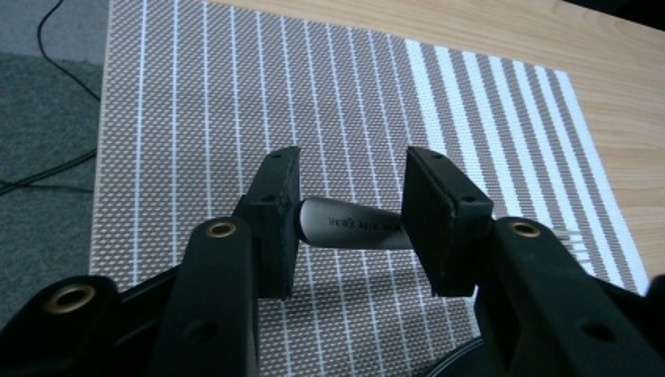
How far is the placemat near <236, 95> located from the spot at pixel <52, 173>?
1. 28.9in
2. 41.6in

1. 28.9in

If I'm looking through this camera, how far away is the placemat near <236, 95>?
1. 3.2in
2. 6.1in

2. 6.1in

Say the depth of the spot at pixel <483, 109>.
1. 14.1in
2. 5.0in
3. 8.4in
4. 3.0in

3. 8.4in

How far away does the spot at pixel <52, 173> sit from the point where this was shot?
1. 38.8in
2. 26.6in

2. 26.6in

How far away from the viewer does the spot at pixel <555, 256> sit?
1. 8.6in
2. 4.7in
3. 2.6in

3. 2.6in

Please tell me the depth of the spot at pixel <199, 98> as seen from the camera.
1. 5.9in
2. 12.5in
3. 2.8in

1. 5.9in

what is distance between the spot at pixel <615, 77> and the spot at pixel <555, 256>
1. 23.7in
2. 44.7in
3. 12.5in
4. 6.6in

3. 12.5in

What is the true 3D distance from the spot at pixel <199, 98> to the spot at pixel <146, 208>?
1. 3.2in
2. 2.1in

2. 2.1in

